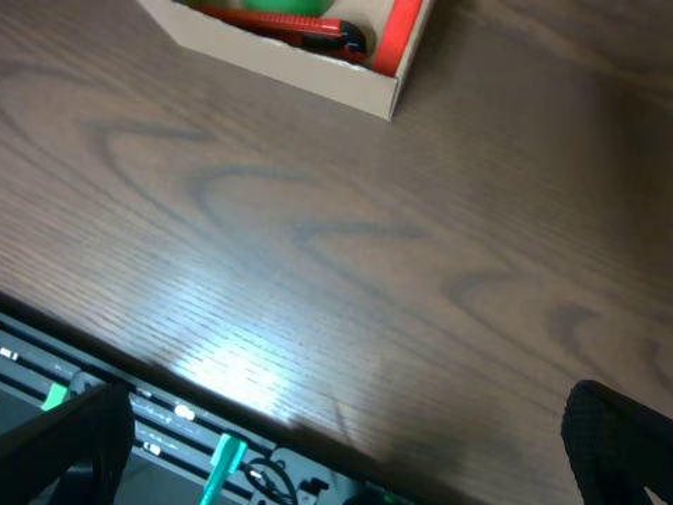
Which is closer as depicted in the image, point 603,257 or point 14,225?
point 603,257

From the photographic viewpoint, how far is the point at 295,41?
14.42 inches

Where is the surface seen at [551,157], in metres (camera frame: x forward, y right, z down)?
(0.372, 0.179, -0.078)

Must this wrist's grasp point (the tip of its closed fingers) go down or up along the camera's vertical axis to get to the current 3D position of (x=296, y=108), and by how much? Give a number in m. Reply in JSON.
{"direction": "up", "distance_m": 0.155}

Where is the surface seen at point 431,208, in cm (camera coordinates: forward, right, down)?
(37.8, 7.9, -3.7)

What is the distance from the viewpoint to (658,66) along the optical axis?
1.198 feet

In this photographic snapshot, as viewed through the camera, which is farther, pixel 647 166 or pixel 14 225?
pixel 14 225

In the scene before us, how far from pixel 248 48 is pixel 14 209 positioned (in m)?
0.253

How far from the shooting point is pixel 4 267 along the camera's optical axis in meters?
0.399

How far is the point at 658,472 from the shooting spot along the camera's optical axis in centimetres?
6.6

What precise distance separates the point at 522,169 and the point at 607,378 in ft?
0.622

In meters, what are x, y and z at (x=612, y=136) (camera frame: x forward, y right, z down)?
(0.369, 0.228, -0.096)

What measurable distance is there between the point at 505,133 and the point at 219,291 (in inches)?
10.78

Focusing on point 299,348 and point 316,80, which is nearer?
point 316,80

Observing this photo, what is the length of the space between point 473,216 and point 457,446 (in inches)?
7.69

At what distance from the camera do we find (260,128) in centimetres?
38.3

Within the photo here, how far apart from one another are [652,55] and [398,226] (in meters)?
0.252

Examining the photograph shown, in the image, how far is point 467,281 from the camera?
0.379 m

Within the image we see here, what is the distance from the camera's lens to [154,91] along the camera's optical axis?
0.387m

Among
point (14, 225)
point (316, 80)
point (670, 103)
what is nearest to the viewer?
point (316, 80)

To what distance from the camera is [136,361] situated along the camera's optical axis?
1.299ft

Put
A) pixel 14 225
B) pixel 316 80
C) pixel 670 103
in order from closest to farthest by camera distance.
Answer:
1. pixel 316 80
2. pixel 670 103
3. pixel 14 225

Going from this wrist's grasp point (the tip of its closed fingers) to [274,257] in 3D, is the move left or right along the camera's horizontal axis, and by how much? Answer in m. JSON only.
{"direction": "left", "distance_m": 0.054}

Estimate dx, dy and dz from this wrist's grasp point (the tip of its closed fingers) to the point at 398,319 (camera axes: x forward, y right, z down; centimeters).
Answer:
(28.8, 5.1, 2.2)

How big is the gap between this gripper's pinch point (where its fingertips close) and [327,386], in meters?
0.304

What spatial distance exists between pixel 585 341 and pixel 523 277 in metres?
0.075

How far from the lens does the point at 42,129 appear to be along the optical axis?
39.3 centimetres
